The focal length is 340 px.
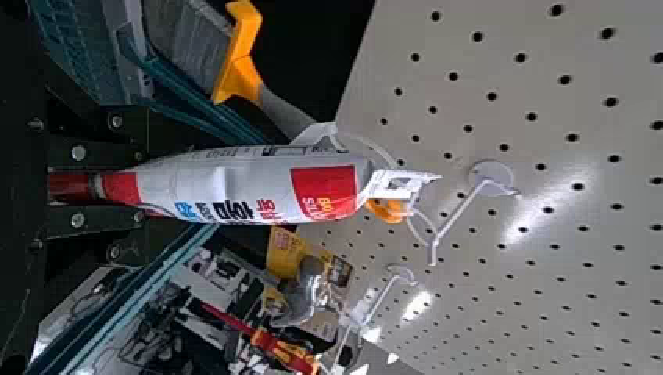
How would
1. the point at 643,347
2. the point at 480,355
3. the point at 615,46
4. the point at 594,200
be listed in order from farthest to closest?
1. the point at 480,355
2. the point at 643,347
3. the point at 594,200
4. the point at 615,46

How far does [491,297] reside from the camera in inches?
13.94

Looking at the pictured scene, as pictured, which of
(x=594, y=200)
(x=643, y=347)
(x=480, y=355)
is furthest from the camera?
(x=480, y=355)

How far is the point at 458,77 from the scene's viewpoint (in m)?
0.23

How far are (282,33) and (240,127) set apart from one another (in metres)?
0.14

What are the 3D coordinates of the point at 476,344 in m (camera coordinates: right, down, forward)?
(0.181, 0.199, 0.422)

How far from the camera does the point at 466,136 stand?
0.25m

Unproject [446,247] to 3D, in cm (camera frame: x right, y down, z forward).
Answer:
(11.4, 6.1, 33.6)

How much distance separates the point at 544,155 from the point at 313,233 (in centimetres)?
27.0

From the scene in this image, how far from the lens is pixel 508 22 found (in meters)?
0.20

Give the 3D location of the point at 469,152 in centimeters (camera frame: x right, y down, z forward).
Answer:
(10.6, -2.6, 26.0)

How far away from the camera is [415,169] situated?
0.958ft

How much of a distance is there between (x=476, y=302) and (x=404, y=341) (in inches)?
6.74

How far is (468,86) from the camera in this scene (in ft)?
0.76

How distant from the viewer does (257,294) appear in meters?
2.14

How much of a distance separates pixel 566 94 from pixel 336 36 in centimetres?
16.9

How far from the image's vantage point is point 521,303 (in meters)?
0.34

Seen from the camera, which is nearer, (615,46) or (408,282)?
(615,46)

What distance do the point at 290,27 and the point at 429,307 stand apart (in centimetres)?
34.8

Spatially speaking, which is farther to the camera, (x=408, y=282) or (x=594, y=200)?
(x=408, y=282)

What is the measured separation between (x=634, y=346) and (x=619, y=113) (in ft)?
0.81

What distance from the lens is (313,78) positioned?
31.0cm

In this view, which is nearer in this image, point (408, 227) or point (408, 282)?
point (408, 227)
